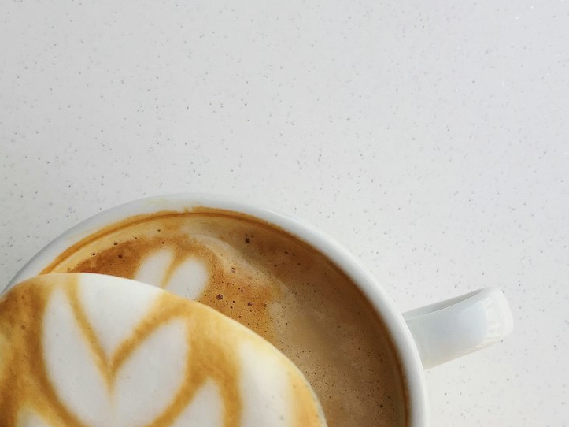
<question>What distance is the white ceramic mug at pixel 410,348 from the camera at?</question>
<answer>About 23.0 cm</answer>
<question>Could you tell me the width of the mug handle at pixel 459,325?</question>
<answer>About 1.1 cm</answer>
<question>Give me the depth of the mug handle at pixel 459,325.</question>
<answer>About 23.0 cm</answer>
